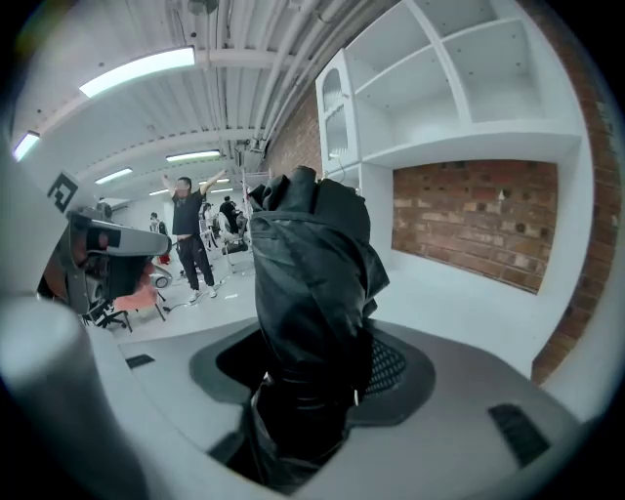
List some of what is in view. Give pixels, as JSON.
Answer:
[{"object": "umbrella", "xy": [312, 283]}]

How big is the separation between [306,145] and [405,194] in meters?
1.338

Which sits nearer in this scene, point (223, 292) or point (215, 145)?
point (223, 292)

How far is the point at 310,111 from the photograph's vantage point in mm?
1304

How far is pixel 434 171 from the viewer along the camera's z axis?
51.4cm

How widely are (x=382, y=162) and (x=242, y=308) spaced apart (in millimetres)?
1914

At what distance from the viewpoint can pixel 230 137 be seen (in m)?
2.401

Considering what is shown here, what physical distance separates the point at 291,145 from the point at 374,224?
193.8 centimetres

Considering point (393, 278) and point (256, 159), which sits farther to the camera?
point (256, 159)

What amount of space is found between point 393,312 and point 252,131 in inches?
144.85

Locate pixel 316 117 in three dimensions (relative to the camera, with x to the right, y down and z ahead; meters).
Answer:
(0.046, -1.280, 1.224)

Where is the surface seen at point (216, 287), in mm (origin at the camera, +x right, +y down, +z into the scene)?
(-1545, 700, 2084)

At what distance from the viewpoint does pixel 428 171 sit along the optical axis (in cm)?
53.9

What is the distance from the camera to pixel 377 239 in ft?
2.171

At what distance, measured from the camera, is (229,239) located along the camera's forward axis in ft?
8.362

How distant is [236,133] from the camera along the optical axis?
2425 millimetres

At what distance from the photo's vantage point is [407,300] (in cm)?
43.5

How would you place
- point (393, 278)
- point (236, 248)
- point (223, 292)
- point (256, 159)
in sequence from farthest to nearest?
point (256, 159)
point (236, 248)
point (223, 292)
point (393, 278)
